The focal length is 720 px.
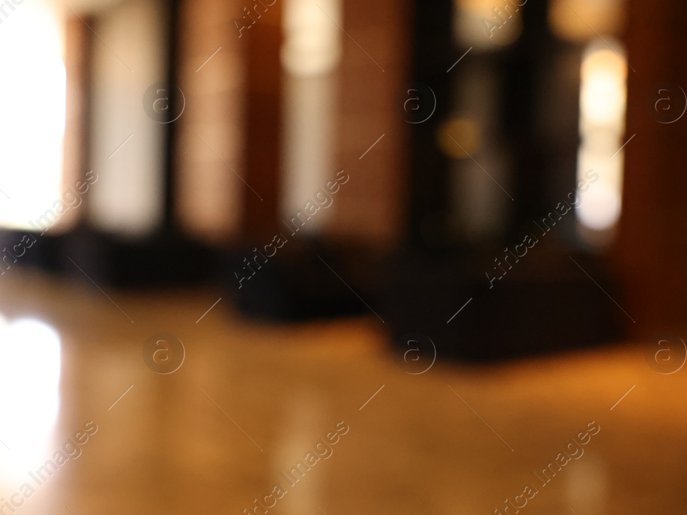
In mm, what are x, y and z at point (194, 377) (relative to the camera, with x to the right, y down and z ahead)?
(-942, 761, 4539)

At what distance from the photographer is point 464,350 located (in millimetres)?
4969

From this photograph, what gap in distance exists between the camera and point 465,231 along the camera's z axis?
6708 mm

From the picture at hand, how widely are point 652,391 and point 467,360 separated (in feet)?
3.68

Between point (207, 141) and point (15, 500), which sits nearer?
point (15, 500)

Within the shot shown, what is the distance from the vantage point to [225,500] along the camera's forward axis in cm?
274

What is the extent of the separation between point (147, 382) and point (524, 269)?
2.72m

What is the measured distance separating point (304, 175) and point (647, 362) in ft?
15.2

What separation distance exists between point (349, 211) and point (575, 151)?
2.28 metres

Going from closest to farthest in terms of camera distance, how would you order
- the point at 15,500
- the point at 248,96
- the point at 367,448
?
the point at 15,500, the point at 367,448, the point at 248,96

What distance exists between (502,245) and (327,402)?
268cm

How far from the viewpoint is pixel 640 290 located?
18.7ft

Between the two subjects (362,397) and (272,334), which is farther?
(272,334)

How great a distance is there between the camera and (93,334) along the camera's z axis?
18.7ft

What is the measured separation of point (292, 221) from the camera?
8461 millimetres

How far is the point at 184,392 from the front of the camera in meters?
4.22

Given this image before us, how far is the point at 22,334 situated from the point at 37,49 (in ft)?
32.7

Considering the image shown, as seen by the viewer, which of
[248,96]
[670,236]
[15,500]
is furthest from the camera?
[248,96]

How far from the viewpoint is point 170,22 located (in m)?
10.1

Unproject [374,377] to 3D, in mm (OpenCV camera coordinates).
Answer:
(194, 775, 4744)

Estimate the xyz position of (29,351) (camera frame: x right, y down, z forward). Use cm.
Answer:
(-225, 68, 506)

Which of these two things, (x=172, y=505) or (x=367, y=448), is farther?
(x=367, y=448)

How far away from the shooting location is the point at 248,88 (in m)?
8.62
